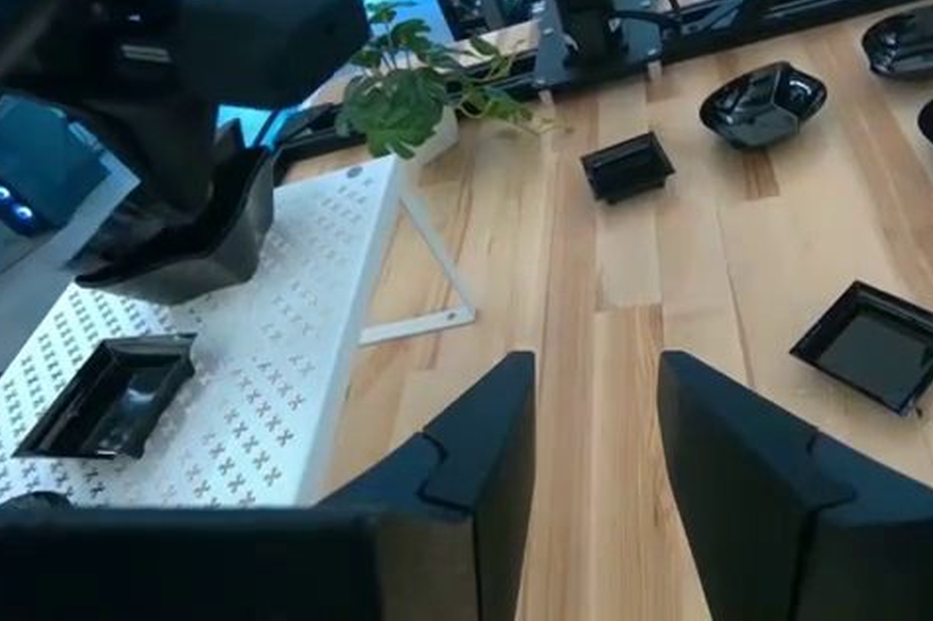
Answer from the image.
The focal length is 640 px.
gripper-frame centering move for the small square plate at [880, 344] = right: 167 millimetres and down: 93 millimetres
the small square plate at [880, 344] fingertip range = 279 millimetres
